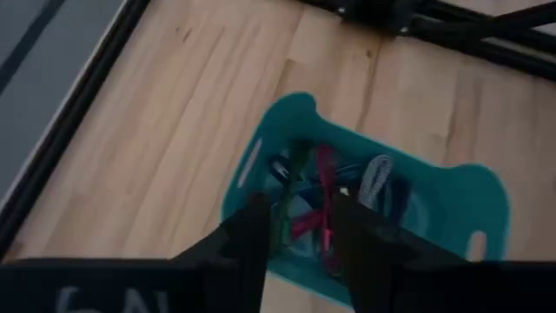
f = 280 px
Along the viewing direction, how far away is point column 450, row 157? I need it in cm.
The camera is 42.4 centimetres from point column 450, row 157.
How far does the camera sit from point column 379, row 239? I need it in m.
The depth is 0.069 metres.
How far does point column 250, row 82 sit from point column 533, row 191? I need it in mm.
About 460 millimetres apart.
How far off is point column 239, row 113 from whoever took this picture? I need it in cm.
Looks like 41.7 centimetres.
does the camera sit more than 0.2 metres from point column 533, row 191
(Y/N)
Y
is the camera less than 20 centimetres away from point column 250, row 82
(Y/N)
N
